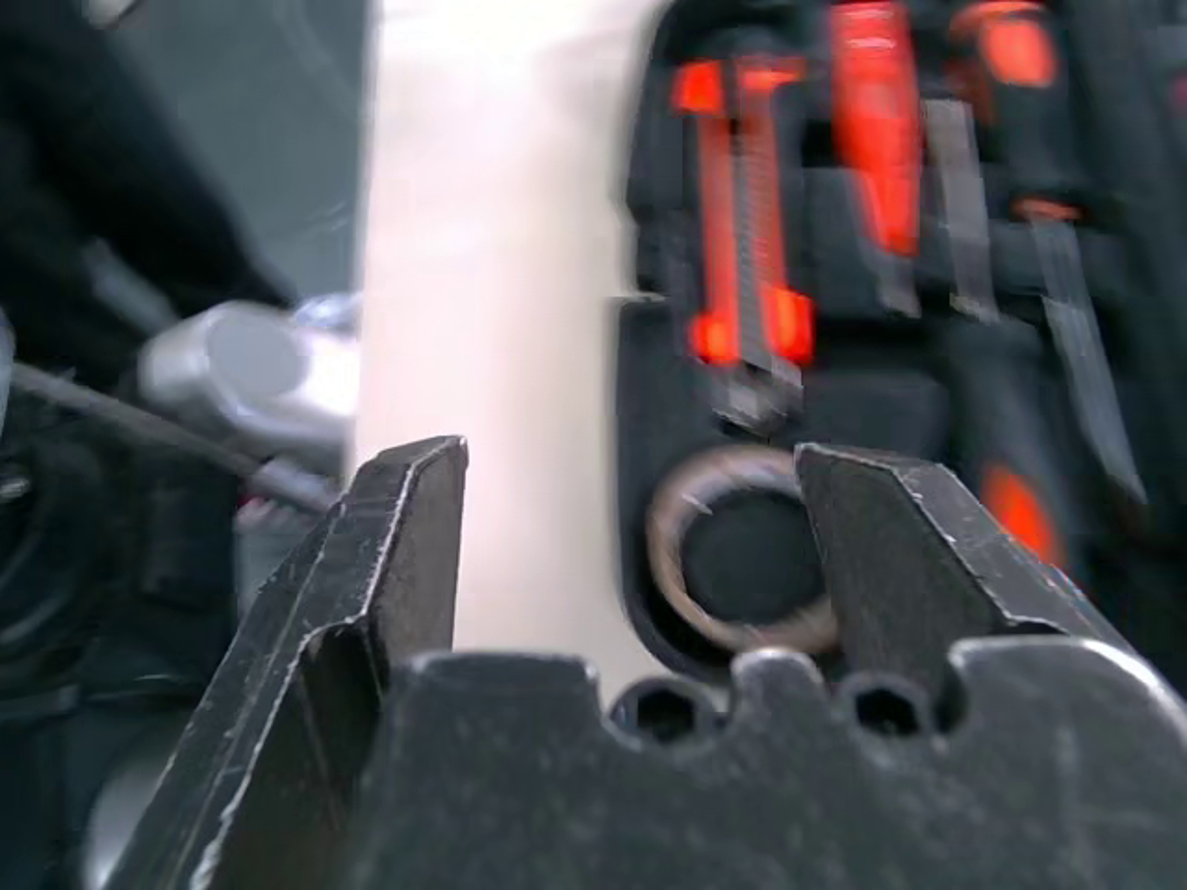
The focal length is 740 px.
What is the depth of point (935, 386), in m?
0.18
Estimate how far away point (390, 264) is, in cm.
25.6
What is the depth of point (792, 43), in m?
0.24
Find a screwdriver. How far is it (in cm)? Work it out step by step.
Location: (876, 93)
Edge pixels: (842, 160), (918, 157)
Apparent size = sqrt((918 - 842)**2 + (160 - 157)**2) = 76 px
Real size ~ 2.1 cm
Distance = focal length * real size / apparent size = 740 * 2.1 / 76 = 20.4 cm
